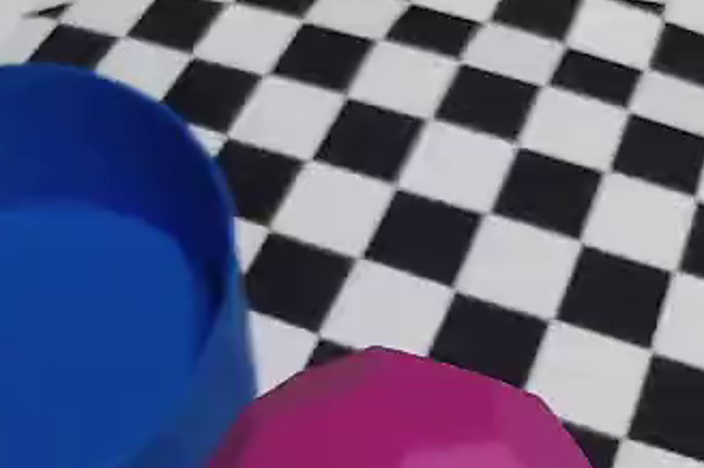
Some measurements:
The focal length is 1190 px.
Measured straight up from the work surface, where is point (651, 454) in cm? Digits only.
0
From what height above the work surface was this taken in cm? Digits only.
19
